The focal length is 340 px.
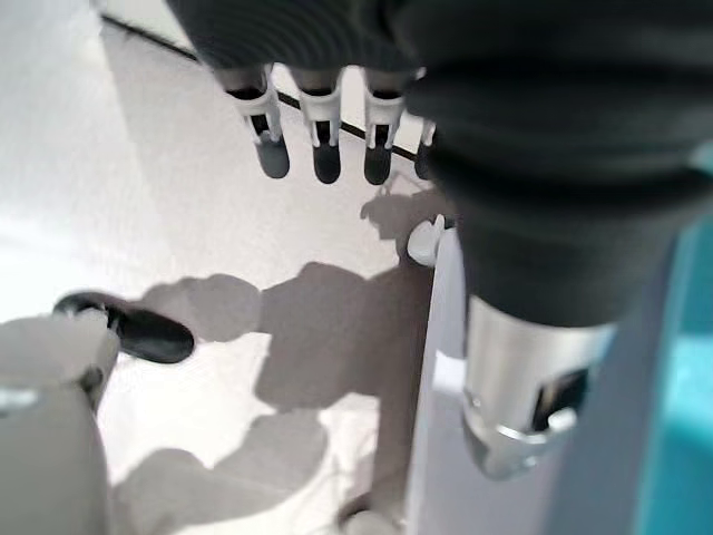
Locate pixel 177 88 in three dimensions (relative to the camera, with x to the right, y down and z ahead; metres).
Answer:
(-0.287, -0.339, 0.575)

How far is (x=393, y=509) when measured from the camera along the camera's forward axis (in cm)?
63.6

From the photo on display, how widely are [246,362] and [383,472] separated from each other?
1.066 ft

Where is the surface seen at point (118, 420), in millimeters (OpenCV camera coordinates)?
(-324, 175, 483)

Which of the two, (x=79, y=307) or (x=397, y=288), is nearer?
(x=79, y=307)

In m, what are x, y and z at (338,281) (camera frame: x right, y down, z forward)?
(-0.026, -0.025, 0.647)

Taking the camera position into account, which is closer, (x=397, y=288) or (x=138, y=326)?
(x=138, y=326)

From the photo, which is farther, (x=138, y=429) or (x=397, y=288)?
(x=397, y=288)

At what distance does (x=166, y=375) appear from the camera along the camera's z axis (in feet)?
1.69

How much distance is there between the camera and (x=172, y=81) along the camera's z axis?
572 millimetres

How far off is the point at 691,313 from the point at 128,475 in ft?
2.15

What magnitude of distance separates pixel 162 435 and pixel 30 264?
0.30 m

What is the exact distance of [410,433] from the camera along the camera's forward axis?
2.202 feet

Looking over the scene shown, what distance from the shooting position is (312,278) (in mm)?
628

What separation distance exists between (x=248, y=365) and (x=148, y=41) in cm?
54.5

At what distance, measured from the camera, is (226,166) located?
592 mm

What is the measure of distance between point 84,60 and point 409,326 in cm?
69.2

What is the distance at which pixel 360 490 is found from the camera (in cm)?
61.8

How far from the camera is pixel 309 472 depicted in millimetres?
584

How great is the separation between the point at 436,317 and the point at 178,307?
0.41 metres

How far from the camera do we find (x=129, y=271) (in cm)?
52.1
